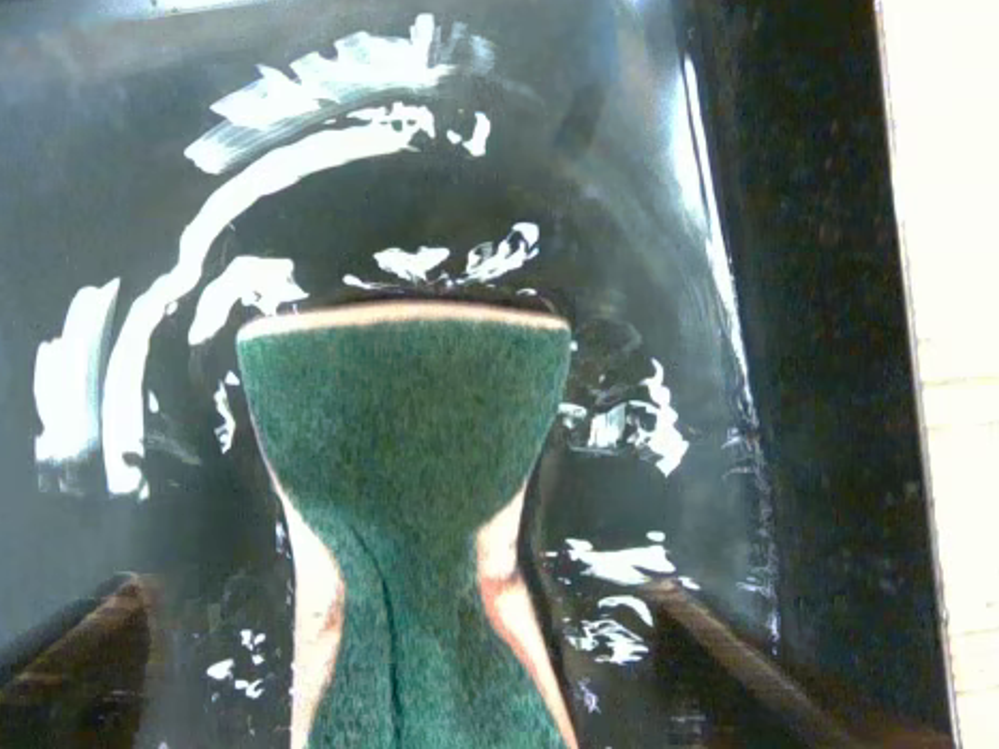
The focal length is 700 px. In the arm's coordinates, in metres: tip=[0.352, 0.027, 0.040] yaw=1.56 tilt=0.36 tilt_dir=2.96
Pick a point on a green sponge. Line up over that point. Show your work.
Green sponge: at (401, 388)
Where the gripper would land: (392, 584)
Offset right in the picture ≈ 0.002 m
Offset up in the picture ≈ 0.030 m
Picture right, in the arm's axes = (cos(yaw), sin(yaw)) = (cos(1.56), sin(1.56)) = (0.011, 1.000)
Picture up, in the arm's axes = (-sin(yaw), cos(yaw)) = (-1.000, 0.011)
Move = offset right · picture right + offset up · picture up = 0.002 · (0.011, 1.000) + 0.030 · (-1.000, 0.011) = (-0.030, 0.002) m
Goal = tip + move = (0.352, 0.027) + (-0.030, 0.002) = (0.322, 0.029) m
Length of the move = √((-0.030)² + 0.002²) = 0.030 m
Lined up to begin with (within 0.02 m)? 0.030 ≥ 0.02, so no
